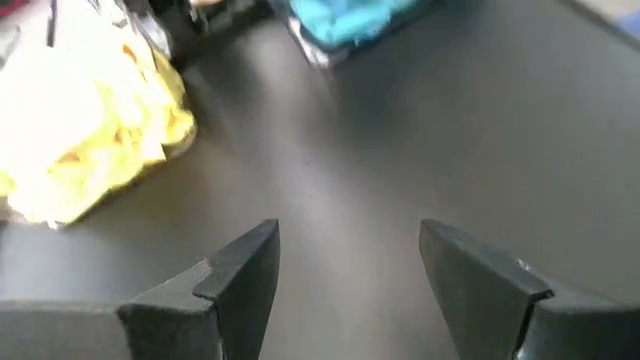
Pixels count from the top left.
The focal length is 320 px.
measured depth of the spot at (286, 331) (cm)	26.0
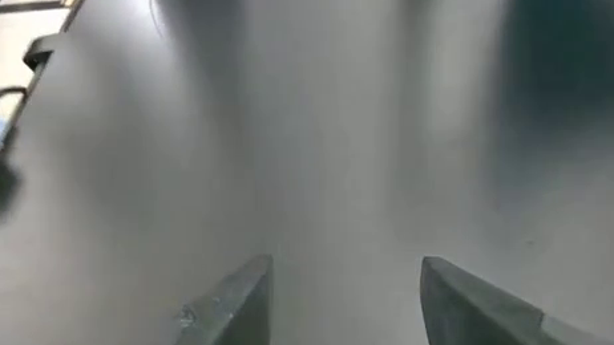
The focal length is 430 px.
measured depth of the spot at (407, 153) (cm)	28.6
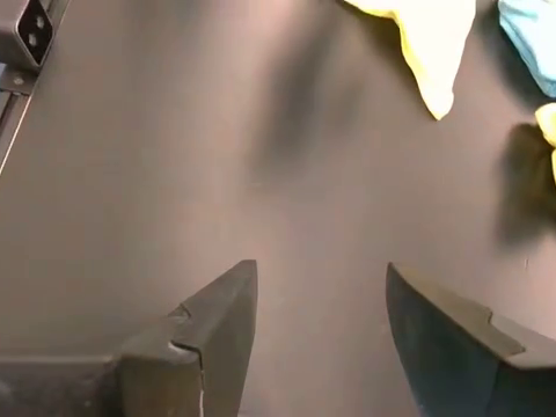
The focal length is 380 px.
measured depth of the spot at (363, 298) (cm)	32.9
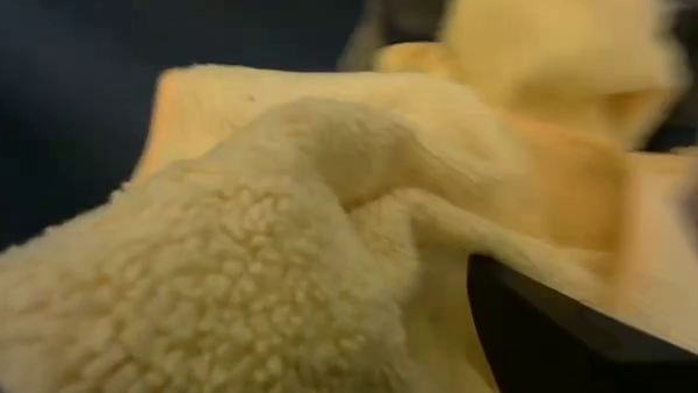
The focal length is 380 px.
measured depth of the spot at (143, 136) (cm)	25.7
